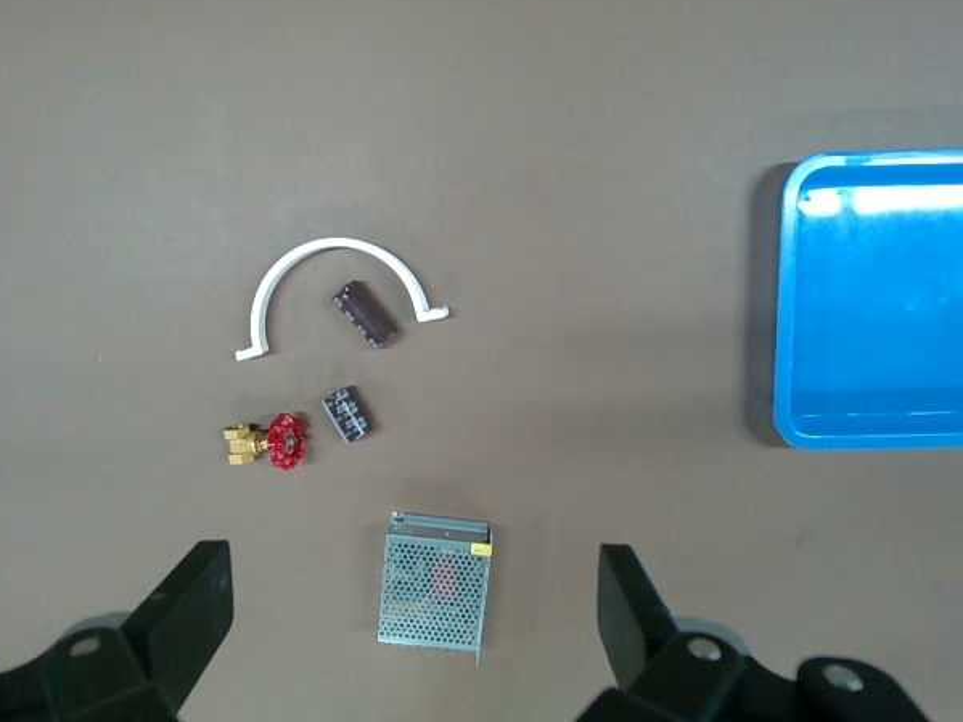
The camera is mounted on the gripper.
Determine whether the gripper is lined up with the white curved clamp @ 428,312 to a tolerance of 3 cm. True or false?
false
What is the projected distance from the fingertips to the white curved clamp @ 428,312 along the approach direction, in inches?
15.9 in
